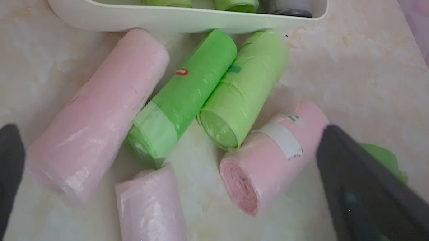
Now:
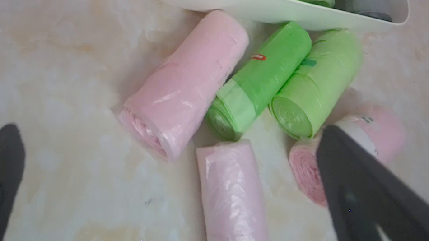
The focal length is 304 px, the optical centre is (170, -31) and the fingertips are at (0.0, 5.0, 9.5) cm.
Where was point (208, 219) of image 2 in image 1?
out of view
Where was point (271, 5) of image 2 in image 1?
[189, 17]
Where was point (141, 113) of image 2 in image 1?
[43, 160]
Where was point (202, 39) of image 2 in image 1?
[116, 65]
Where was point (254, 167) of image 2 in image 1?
[174, 194]
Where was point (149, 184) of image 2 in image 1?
[63, 233]
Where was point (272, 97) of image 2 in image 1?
[197, 112]
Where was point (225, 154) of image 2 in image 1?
[139, 188]
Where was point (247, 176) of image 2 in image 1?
[164, 207]
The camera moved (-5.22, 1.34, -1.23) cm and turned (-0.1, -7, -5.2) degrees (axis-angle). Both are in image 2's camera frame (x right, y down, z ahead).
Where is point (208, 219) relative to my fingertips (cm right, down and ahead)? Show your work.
Match in image 1: out of view, so can't triangulate
Depth ~ 23.5 cm
Right of the camera ~ 3.0 cm
Down from the camera ~ 18.2 cm
From the fingertips = (right, down, depth) - fingertips = (3.0, 18.2, 23.5) - (0.0, 5.0, 9.5) = (3.0, 13.2, 14.0) cm
Would closing now pinch that exact spot? no
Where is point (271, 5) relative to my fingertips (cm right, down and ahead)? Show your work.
Match in image 1: (189, 17)
Lens distortion: small
Without the rotation = (189, 17) rotated by (0.1, 7, 5.2) degrees = (222, 20)
Disparity in x = 222 - 271 = -49 px
Pixels from centre = 222 - 170 = 52 px
Depth = (focal length * move right - pixels from centre * move ahead) / disparity = (304 * (-5.22) - 52 * (-1.23)) / (-49) = (-1586.88 - (-63.96)) / (-49) = -1522.92 / (-49) = 31.1 cm
Right of the camera ~ 10.4 cm
Down from the camera ~ 3.5 cm
From the fingertips = (right, down, depth) - fingertips = (10.4, 3.5, 31.1) - (0.0, 5.0, 9.5) = (10.4, -1.5, 21.6) cm
Would closing now pinch that exact spot? no
